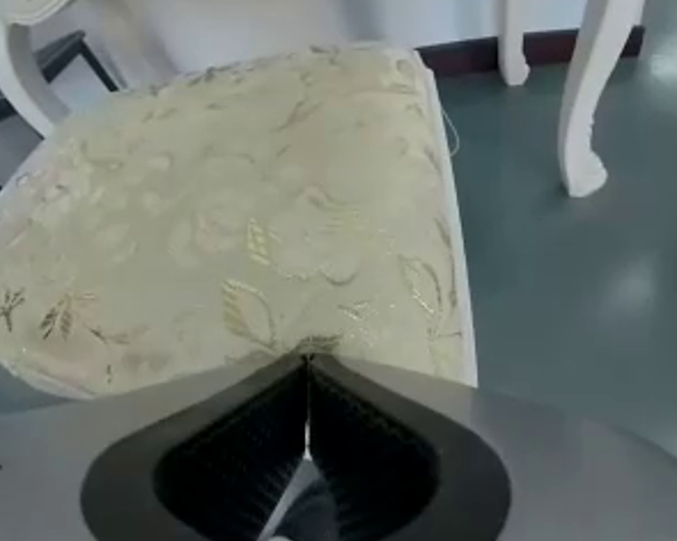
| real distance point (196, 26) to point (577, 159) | 898 mm |
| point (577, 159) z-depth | 515 mm |
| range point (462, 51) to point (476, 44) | 40 mm |
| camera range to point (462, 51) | 748 mm |
